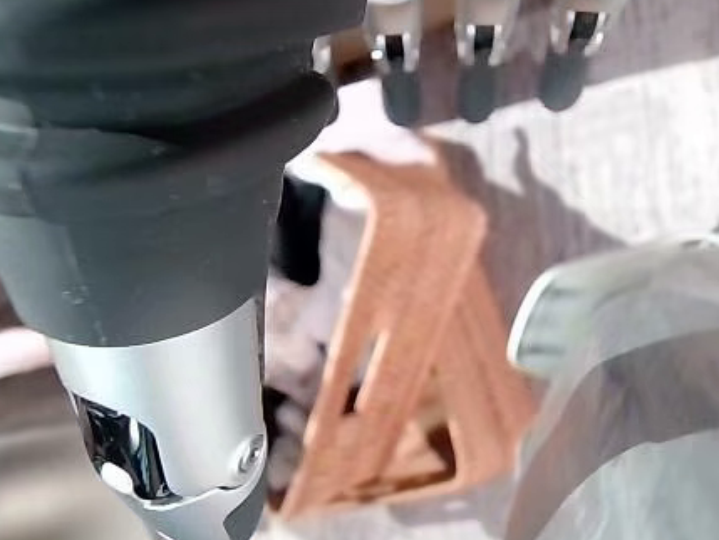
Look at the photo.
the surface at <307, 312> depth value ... 45.1 cm
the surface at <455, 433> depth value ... 42.8 cm
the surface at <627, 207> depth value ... 45.0 cm
